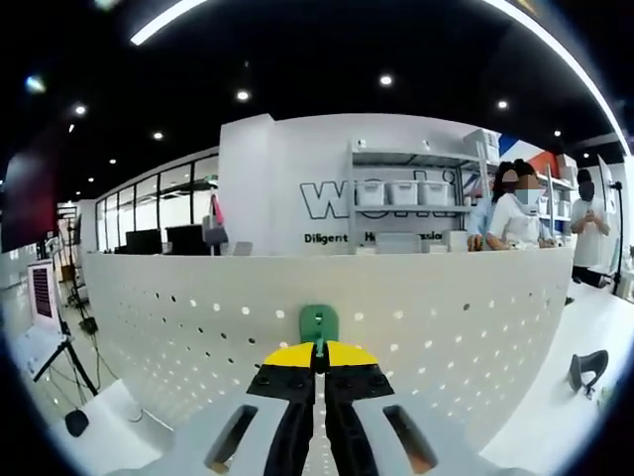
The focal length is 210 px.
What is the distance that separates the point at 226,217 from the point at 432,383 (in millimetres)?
2667

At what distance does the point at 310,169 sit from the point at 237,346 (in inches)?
99.88

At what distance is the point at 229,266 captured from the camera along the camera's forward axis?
0.134m

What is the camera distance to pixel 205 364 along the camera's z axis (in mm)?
153

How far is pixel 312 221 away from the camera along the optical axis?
2.542 m

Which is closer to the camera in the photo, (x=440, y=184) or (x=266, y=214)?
(x=440, y=184)

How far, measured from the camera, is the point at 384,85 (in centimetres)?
197.5

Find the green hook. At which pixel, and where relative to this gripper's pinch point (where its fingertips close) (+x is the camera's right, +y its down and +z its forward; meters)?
[318, 323], offset (-0.012, -0.005, 0.000)

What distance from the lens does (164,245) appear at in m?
3.181

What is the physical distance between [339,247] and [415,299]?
2.430m

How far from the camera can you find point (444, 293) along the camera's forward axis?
117mm

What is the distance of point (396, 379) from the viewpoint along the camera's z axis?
0.129 metres

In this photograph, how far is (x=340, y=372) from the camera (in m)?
0.077

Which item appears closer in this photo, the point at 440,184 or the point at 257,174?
the point at 440,184

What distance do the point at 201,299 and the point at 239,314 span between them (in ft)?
0.116

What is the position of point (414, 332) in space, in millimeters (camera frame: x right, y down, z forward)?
(64, 59, 123)

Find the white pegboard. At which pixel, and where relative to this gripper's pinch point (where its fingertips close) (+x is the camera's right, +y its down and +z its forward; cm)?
(447, 327), offset (7.8, 0.2, -0.8)

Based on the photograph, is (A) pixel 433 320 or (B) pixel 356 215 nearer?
(A) pixel 433 320

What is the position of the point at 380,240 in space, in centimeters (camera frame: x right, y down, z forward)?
(58.8, -4.9, 198.0)
